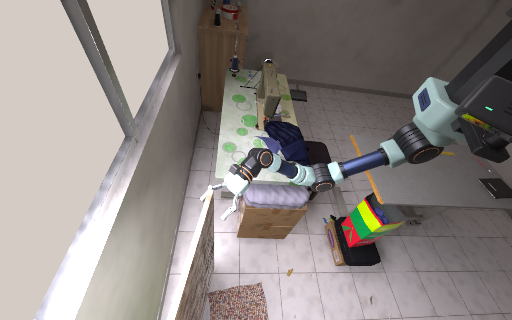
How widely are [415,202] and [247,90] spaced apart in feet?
4.555

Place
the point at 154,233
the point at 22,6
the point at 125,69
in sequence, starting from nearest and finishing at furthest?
the point at 22,6, the point at 125,69, the point at 154,233

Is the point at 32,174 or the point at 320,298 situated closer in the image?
the point at 32,174

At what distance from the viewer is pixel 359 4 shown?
249.3cm

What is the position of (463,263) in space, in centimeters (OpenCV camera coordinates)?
(186.5, 93.0, 184.4)

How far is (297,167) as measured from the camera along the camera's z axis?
2.633 feet

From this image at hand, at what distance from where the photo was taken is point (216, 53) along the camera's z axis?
202.9 cm

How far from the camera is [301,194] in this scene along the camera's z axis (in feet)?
4.021

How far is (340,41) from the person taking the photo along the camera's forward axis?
2.820 metres

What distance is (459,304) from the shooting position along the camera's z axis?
1623 millimetres

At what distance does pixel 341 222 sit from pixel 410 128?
1128 mm

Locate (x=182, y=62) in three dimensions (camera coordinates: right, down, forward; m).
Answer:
(-0.508, -0.674, 1.417)

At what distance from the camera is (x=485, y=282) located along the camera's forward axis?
176.7 centimetres

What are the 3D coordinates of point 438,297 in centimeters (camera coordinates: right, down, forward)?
(145.1, 109.3, 163.1)

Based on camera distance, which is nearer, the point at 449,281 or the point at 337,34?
the point at 449,281

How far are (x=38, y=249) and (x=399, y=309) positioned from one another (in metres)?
2.108

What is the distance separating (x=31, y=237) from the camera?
1.496 feet

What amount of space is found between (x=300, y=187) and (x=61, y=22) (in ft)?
3.873

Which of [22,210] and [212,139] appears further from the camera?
[212,139]

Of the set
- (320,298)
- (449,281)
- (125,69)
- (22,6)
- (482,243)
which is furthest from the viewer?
(482,243)

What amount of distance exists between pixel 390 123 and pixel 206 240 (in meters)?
3.285

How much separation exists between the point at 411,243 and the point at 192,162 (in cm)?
220.3

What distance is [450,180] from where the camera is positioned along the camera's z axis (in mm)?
1394
